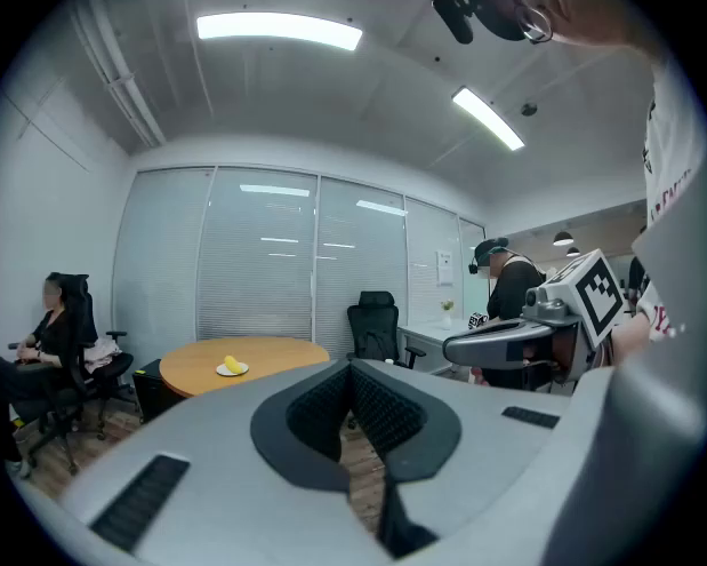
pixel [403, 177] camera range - 2.09 metres
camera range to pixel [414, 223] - 2.07 metres
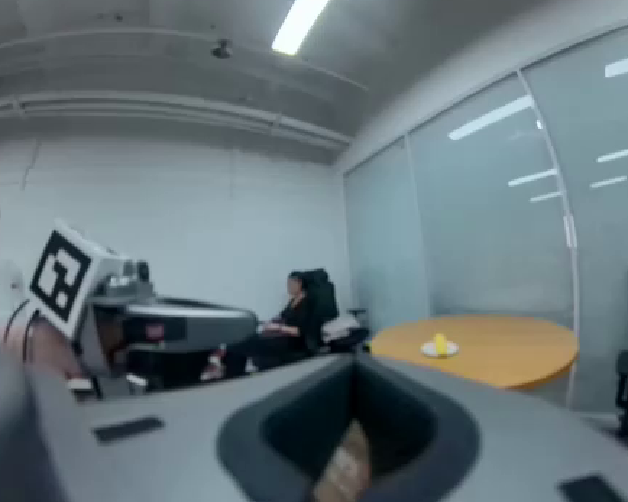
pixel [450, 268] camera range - 1.46 metres
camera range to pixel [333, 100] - 2.53 metres
